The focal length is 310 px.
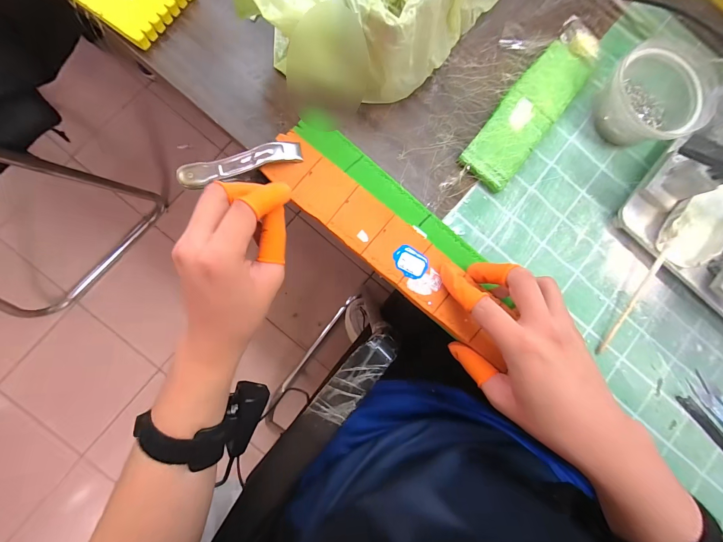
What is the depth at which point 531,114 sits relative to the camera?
33.1 centimetres

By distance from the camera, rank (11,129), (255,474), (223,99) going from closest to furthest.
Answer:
(223,99)
(255,474)
(11,129)

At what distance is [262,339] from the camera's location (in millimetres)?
911

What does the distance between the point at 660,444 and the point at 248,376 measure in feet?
2.825

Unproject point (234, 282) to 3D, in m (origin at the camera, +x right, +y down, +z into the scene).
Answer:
(-0.093, 0.008, 0.229)

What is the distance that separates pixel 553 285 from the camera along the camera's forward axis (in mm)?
271

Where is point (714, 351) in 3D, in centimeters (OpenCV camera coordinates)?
(38.2, 8.7, 33.9)

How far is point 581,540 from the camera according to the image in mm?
226

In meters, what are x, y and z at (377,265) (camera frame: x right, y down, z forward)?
(0.015, -0.005, 0.290)

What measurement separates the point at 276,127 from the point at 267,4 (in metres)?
0.107

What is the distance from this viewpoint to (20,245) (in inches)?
33.71

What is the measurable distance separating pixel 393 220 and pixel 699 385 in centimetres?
37.2

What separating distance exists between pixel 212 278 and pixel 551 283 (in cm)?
27.5

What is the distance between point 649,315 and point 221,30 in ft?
1.789

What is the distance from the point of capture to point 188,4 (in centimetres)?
32.0

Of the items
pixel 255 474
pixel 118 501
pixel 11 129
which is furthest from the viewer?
pixel 11 129

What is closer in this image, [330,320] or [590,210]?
[590,210]

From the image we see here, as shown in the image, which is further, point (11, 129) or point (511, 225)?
point (11, 129)

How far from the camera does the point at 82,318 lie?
0.890 metres

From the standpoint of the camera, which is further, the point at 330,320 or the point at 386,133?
the point at 330,320

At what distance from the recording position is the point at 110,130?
0.949 m

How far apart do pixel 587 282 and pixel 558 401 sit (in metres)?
0.167

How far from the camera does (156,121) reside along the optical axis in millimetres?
910
